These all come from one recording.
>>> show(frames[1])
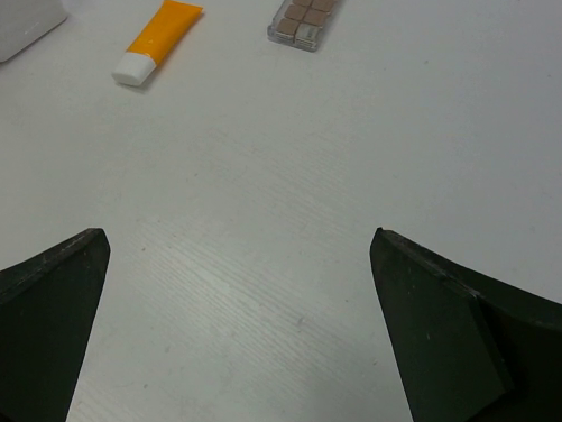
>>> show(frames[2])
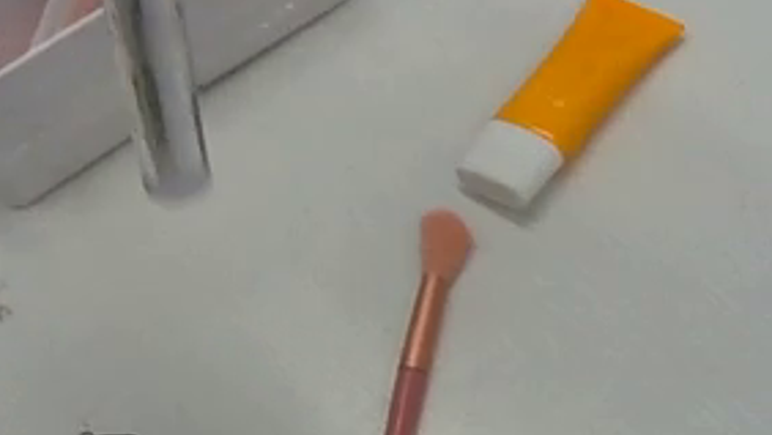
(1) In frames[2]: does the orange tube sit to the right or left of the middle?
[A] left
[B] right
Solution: B
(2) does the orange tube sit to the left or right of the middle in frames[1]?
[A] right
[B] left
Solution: B
